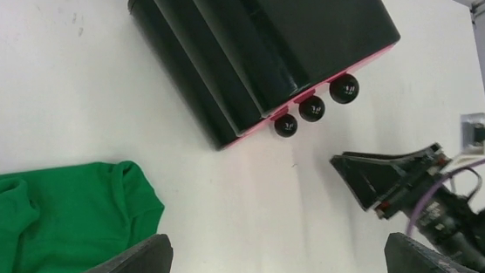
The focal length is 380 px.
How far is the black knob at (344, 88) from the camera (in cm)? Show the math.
True span ≈ 2.9 cm
Opposite edges: (330, 88), (358, 88)
Apparent span = 358 − 330 = 28 px
Depth = focal length × true span ÷ apparent span = 380 × 2.9 ÷ 28 = 39.4 cm
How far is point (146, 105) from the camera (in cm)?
43.0
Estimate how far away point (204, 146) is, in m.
0.456
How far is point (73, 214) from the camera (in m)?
0.358
